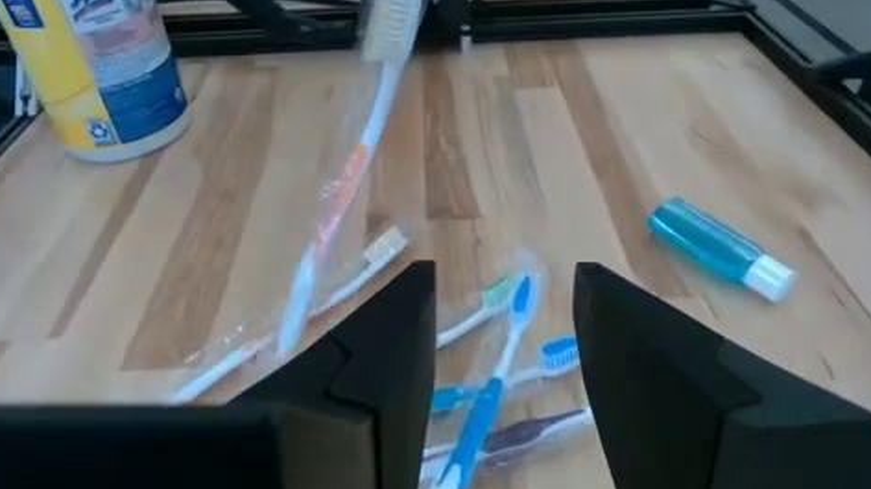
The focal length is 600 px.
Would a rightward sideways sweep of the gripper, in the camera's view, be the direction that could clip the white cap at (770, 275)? yes
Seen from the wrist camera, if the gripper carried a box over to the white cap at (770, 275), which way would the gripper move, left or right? right
